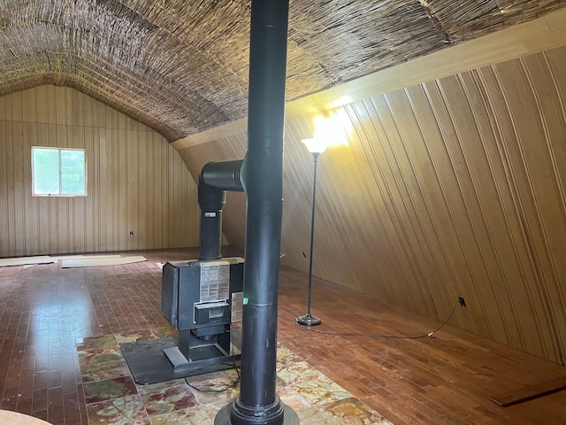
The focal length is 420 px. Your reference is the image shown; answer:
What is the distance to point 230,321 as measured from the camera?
10.1 feet

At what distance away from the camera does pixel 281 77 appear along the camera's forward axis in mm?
2084

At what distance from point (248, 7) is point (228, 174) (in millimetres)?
1303

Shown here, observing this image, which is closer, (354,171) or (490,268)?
(490,268)

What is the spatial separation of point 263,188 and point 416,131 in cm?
160

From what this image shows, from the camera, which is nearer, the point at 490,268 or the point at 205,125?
the point at 490,268

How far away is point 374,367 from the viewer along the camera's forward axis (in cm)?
318

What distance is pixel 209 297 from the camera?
2990 mm

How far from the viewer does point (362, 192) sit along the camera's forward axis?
166 inches

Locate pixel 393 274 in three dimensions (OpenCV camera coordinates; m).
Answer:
(1.21, 0.67, 4.61)

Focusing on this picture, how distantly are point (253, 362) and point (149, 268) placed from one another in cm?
506

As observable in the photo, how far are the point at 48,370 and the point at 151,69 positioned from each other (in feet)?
12.5

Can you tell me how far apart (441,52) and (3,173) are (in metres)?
7.93

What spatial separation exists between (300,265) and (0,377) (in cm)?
446

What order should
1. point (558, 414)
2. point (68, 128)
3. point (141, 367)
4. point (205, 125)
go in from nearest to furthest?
point (558, 414), point (141, 367), point (205, 125), point (68, 128)

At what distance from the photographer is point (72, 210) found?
826 cm

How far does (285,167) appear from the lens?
5.27 metres

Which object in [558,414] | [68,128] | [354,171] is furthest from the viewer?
[68,128]

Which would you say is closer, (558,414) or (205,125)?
(558,414)

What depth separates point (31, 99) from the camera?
25.7 ft

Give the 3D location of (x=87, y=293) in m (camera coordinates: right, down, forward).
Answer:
(-2.41, 1.00, 5.21)

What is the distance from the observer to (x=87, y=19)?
4641 millimetres

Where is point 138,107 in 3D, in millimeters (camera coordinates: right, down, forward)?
(-2600, -1884, 7582)
